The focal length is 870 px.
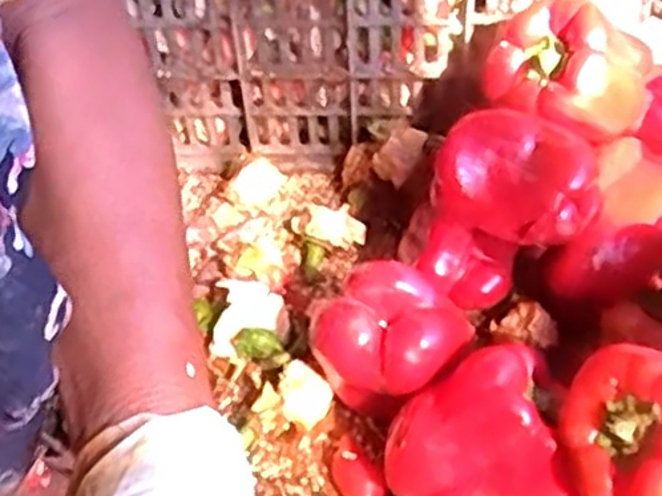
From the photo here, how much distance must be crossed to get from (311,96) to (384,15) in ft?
0.298

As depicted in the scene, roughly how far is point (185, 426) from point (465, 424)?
21.6 cm

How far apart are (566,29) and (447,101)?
0.444ft

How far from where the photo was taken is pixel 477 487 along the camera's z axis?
439mm

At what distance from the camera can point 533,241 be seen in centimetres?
50.7

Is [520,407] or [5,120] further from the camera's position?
[520,407]

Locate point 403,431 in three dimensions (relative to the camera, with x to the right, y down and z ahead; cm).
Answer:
(3.7, 9.5, 45.9)

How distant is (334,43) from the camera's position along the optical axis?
627mm

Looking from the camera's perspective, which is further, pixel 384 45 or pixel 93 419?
pixel 384 45

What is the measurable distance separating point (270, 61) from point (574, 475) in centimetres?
37.0

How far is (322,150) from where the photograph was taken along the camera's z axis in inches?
27.85

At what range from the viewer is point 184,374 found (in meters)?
0.272

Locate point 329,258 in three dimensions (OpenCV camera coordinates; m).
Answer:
(-0.002, 0.007, 0.632)

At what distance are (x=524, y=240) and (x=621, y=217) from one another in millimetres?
74

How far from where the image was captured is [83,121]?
29.3 centimetres

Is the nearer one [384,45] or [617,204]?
[617,204]

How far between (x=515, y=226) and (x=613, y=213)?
0.256 feet

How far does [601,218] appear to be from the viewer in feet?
1.712

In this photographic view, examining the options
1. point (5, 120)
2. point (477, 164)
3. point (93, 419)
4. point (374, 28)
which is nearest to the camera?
point (5, 120)

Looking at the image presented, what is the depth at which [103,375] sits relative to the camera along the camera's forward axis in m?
0.268

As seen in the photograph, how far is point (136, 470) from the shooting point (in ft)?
0.793

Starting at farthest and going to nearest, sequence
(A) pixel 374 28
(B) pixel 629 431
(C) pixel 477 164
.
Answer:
(A) pixel 374 28, (C) pixel 477 164, (B) pixel 629 431

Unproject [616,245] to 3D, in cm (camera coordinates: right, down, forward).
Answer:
(17.0, -0.2, 52.8)
